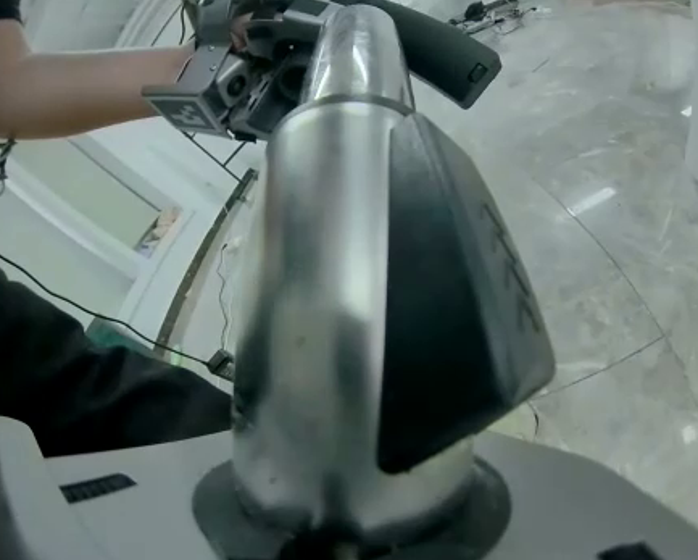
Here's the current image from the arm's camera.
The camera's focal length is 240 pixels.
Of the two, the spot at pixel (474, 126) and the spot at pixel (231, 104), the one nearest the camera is the spot at pixel (231, 104).
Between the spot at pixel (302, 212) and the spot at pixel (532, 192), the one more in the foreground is the spot at pixel (302, 212).
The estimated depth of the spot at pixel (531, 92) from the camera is fifty-nine centimetres.
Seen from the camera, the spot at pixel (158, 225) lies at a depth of one hundred ninety-five centimetres.
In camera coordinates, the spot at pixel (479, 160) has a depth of fifty-eight centimetres.
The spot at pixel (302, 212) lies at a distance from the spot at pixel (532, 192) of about fifty-five centimetres.
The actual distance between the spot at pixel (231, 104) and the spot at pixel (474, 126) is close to eighty centimetres.
